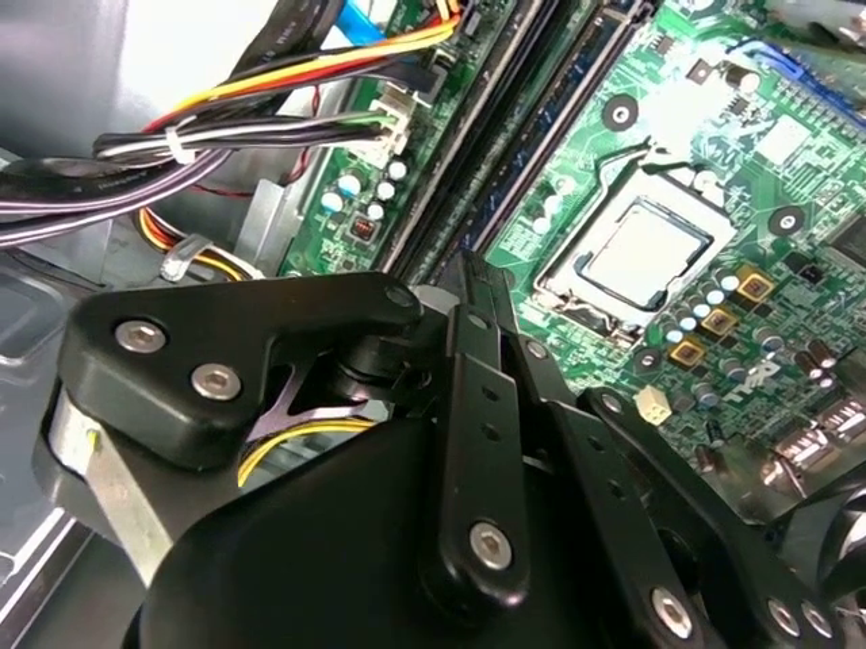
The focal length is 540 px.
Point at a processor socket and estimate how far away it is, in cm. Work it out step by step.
Pixel: (654, 230)
Edges: (575, 318), (702, 177)
Size in the image = sqrt((702 - 575)**2 + (318 - 177)**2) = 190 px
True size ~ 7.0 cm
Depth = focal length * true size / size in the image = 540 * 7.0 / 190 = 19.9 cm
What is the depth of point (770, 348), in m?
0.215
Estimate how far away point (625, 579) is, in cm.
6.6
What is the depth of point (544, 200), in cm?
19.6
